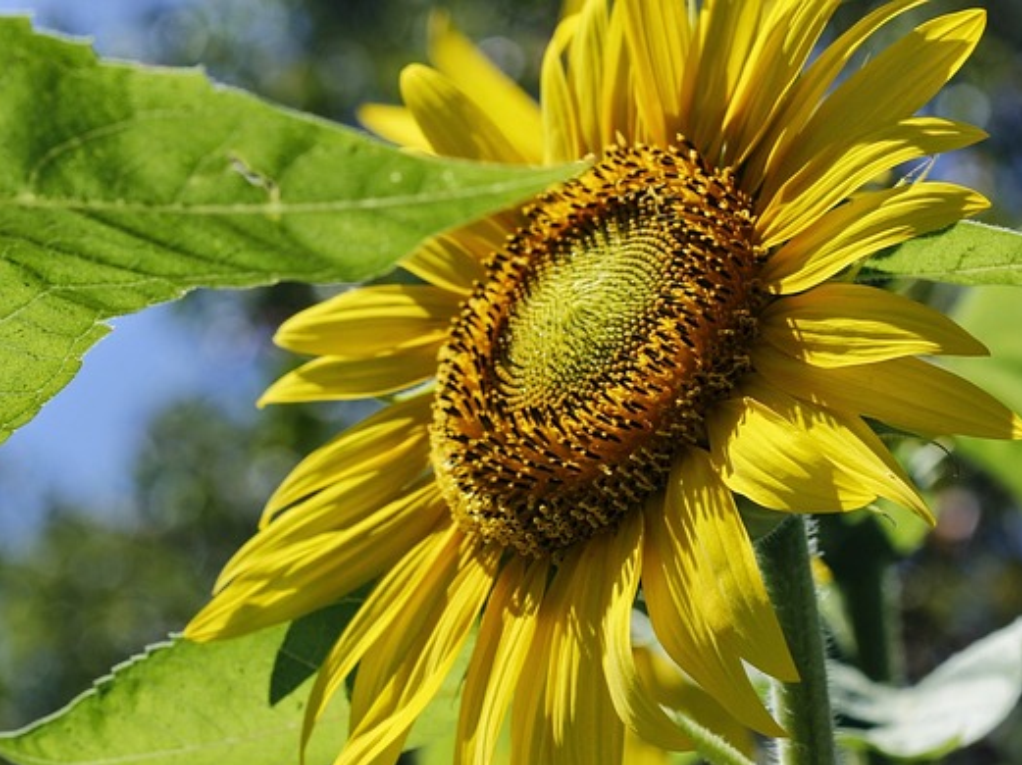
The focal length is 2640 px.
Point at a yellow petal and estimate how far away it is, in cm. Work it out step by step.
Location: (711, 591)
Opposite edges: (675, 463), (754, 728)
Size in the image = sqrt((754 - 675)^2 + (728 - 463)^2) = 277 px
Real size: about 6.2 cm
Depth = focal length * real size / size in the image = 2640 * 6.2 / 277 = 59.1 cm
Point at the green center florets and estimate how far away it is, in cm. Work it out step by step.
Location: (593, 350)
Opposite edges: (483, 534), (703, 161)
Size in the image = sqrt((703 - 483)^2 + (534 - 161)^2) = 433 px
Real size: about 11.2 cm
Depth = focal length * real size / size in the image = 2640 * 11.2 / 433 = 68.3 cm
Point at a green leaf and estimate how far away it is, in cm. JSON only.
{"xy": [191, 720], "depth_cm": 66.0}
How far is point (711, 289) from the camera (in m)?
0.653
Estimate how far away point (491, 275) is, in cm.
71.7
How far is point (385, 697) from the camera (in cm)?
64.8
